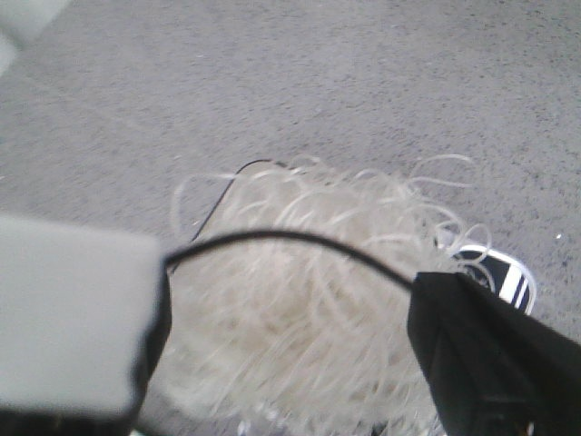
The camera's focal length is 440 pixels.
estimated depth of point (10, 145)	0.413m.
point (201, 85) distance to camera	0.406m.
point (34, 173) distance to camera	0.392m.
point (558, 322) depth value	0.264m.
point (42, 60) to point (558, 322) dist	0.507m.
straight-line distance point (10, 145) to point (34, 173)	0.048m.
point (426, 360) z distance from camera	0.098m.
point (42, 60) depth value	0.462m.
